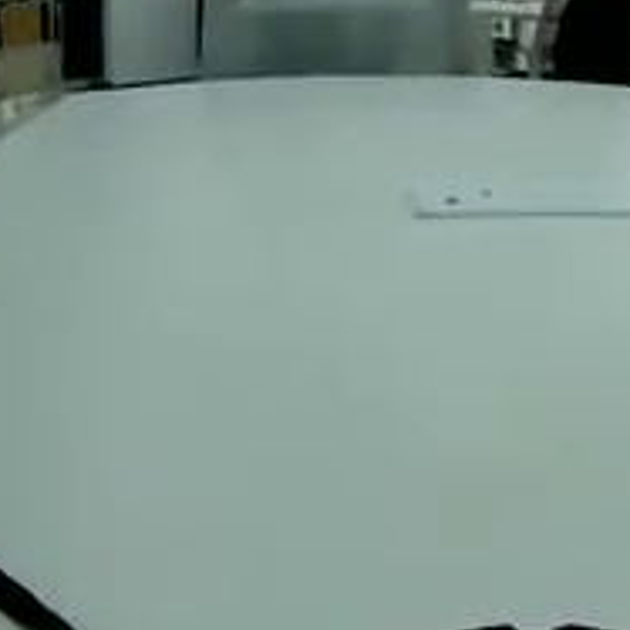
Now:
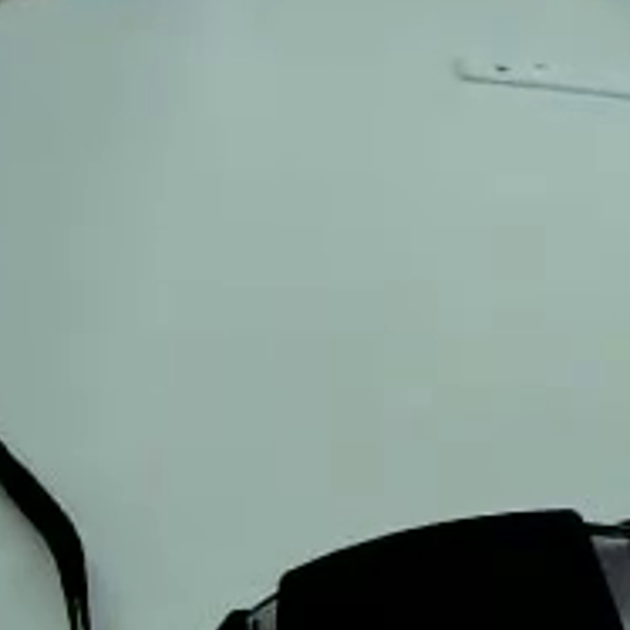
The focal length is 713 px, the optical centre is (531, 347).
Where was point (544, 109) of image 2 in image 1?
[496, 237]
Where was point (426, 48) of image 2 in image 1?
[381, 186]
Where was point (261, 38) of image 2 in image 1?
[225, 188]
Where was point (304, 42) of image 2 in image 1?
[266, 189]
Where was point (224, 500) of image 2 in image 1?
out of view
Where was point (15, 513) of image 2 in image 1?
out of view
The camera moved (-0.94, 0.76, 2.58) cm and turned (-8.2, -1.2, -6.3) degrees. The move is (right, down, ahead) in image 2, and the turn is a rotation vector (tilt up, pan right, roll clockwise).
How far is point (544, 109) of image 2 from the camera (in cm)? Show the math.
Match in image 1: (496, 237)
Lens distortion: too large to triangulate
Estimated depth ≈ 42.3 cm
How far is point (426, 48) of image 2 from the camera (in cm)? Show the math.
Match in image 1: (381, 186)
Lens distortion: too large to triangulate
Estimated depth ≈ 48.6 cm
